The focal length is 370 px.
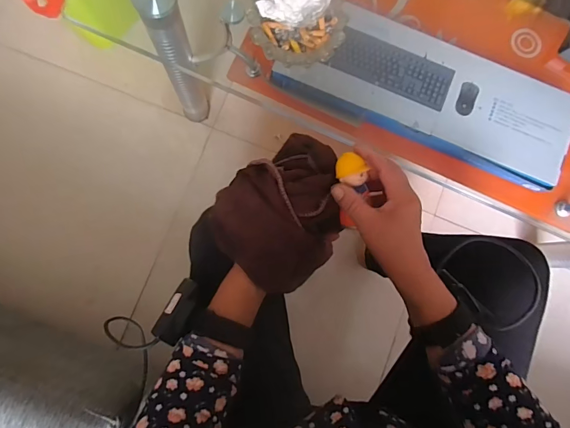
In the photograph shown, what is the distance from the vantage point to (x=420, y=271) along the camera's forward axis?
1.224ft

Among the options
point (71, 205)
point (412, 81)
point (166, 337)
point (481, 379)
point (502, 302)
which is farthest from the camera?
point (71, 205)

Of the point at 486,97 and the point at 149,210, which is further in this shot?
the point at 149,210

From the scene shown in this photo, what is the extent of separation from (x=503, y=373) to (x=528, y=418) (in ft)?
0.131

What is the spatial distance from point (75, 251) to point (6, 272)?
0.154 metres

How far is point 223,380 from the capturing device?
0.377 m

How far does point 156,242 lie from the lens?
96.2 cm

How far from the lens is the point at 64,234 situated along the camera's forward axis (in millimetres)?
946

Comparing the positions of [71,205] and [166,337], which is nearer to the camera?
[166,337]

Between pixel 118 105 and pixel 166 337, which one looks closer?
pixel 166 337

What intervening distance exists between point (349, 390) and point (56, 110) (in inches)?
41.02

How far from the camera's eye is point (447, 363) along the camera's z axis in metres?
0.371

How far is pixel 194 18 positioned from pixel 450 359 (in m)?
0.974

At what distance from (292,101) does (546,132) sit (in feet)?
1.509

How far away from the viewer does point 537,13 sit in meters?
0.640

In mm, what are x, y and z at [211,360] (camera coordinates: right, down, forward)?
(-73, 147, 373)

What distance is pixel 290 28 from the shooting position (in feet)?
1.684

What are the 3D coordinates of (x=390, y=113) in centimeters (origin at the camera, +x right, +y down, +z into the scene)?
(18.7, -17.7, 66.0)

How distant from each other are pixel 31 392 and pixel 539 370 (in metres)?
1.254

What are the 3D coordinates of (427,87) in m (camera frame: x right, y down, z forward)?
(0.254, -0.224, 0.663)

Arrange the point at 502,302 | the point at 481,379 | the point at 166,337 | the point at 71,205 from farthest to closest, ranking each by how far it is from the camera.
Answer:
the point at 71,205
the point at 502,302
the point at 166,337
the point at 481,379

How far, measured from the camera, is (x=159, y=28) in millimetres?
585

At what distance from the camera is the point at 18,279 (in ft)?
2.988
